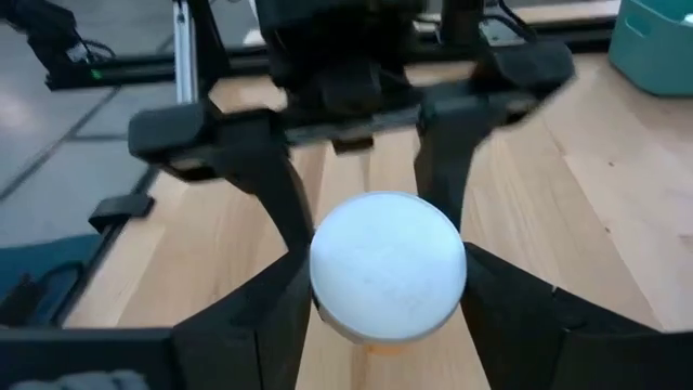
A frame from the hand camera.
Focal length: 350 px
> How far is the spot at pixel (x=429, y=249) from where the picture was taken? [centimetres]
9.7cm
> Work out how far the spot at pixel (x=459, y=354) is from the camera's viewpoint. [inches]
8.7in
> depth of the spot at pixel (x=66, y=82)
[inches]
21.4in
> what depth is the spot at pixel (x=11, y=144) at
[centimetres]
193.9cm
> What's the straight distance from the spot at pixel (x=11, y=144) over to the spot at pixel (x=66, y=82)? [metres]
2.007m
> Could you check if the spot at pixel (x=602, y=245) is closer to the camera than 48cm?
yep
